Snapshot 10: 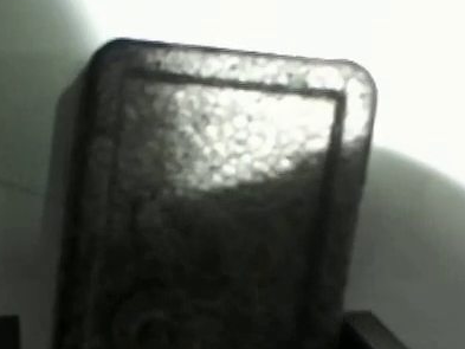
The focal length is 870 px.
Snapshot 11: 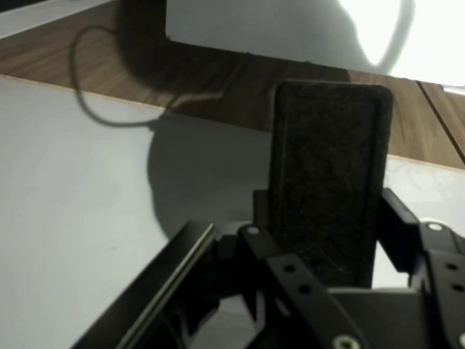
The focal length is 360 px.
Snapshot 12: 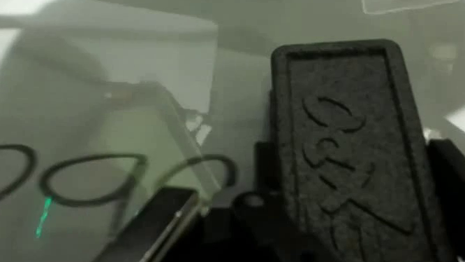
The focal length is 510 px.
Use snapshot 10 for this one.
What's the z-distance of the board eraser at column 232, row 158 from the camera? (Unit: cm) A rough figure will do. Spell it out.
sixteen centimetres
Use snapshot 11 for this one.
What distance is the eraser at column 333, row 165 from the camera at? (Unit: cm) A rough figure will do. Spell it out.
sixteen centimetres
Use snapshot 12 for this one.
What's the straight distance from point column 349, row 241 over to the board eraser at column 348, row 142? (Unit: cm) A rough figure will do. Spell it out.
three centimetres
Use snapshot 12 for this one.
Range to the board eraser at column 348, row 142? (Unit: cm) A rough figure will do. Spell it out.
sixteen centimetres
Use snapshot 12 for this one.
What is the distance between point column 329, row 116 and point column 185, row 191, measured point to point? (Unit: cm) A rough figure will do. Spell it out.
six centimetres
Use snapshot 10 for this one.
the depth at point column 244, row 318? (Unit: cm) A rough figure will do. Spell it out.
sixteen centimetres
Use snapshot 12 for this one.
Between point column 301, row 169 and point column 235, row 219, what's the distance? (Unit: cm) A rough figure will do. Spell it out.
four centimetres
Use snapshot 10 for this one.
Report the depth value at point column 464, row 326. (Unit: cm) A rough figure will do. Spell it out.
twenty centimetres
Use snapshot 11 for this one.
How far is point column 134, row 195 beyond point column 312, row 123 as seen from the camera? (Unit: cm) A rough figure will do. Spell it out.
twenty-six centimetres
